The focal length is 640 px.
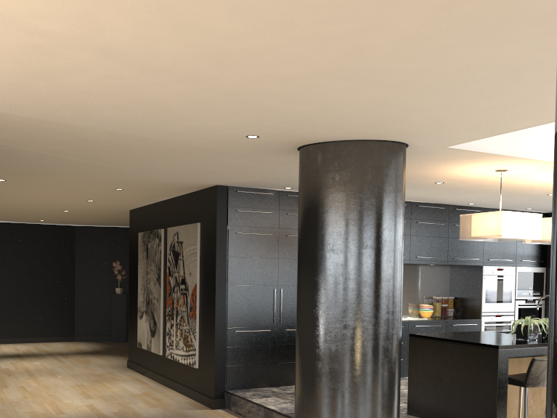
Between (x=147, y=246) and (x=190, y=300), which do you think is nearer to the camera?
(x=190, y=300)

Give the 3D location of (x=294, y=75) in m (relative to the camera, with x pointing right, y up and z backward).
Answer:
(0.08, 0.71, -3.59)

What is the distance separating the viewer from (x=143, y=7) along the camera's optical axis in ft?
8.92

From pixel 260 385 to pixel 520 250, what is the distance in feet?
16.3

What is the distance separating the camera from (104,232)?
49.6 ft

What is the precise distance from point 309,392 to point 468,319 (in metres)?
5.21

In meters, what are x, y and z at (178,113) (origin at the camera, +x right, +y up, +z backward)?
(-0.68, 0.64, -4.42)

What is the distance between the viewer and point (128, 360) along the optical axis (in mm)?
10773

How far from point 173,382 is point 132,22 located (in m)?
6.77

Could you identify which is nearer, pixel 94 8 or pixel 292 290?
pixel 94 8

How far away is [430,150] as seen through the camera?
560 cm

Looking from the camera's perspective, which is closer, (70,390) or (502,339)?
(502,339)

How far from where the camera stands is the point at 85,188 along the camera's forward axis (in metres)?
8.35

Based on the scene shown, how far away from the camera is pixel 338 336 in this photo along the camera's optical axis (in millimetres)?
5096

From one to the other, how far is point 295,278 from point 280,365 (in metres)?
1.14

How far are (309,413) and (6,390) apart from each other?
5298mm

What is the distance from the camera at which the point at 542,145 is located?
6055mm

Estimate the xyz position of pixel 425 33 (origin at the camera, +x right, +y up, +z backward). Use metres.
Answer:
(0.65, 0.76, -2.99)

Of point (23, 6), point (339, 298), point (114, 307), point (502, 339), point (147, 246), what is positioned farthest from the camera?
point (114, 307)

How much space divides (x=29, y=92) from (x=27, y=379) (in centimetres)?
672

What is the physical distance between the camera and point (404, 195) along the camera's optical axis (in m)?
5.33

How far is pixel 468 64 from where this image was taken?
3.40m

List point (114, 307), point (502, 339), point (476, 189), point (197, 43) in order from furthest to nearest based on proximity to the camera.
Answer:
point (114, 307), point (476, 189), point (502, 339), point (197, 43)
